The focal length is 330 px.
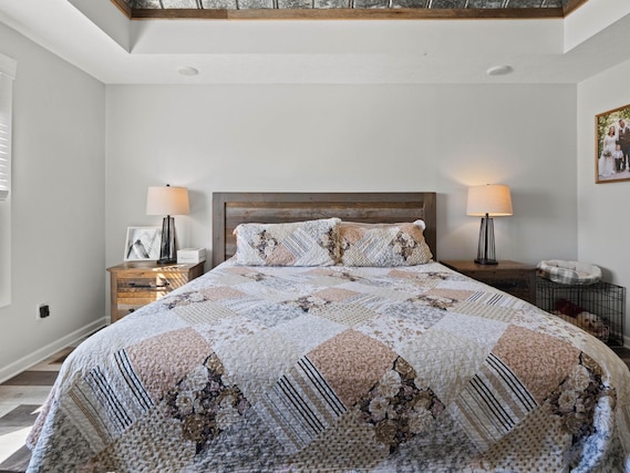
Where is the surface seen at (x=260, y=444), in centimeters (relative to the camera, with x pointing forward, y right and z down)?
(101, -17, 64)

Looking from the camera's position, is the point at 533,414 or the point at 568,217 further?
the point at 568,217

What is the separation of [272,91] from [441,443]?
3011 millimetres

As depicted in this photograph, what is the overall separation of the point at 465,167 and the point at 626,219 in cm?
129

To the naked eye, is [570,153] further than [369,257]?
Yes

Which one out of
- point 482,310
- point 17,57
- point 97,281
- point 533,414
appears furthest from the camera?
point 97,281

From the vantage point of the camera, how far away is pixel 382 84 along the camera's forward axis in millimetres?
3152

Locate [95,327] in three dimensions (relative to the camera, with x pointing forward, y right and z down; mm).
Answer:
(3036, -2069, 857)

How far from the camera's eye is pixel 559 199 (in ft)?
10.7

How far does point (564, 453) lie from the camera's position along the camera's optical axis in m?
1.05

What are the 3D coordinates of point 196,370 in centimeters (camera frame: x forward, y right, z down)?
(102, -37, 42)

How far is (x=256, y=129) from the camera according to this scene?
3.15m

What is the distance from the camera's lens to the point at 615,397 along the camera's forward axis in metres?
1.04

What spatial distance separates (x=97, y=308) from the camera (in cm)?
309

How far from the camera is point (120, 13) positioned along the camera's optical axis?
7.79 feet

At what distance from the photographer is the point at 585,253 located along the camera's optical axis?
126 inches

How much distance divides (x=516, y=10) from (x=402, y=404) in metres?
2.97

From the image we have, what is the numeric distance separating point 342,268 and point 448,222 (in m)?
1.43

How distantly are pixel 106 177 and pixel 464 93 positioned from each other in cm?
352

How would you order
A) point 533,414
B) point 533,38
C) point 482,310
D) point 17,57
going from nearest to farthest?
point 533,414
point 482,310
point 17,57
point 533,38

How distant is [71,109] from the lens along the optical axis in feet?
8.84

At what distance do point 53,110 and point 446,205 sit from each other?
3.46 meters
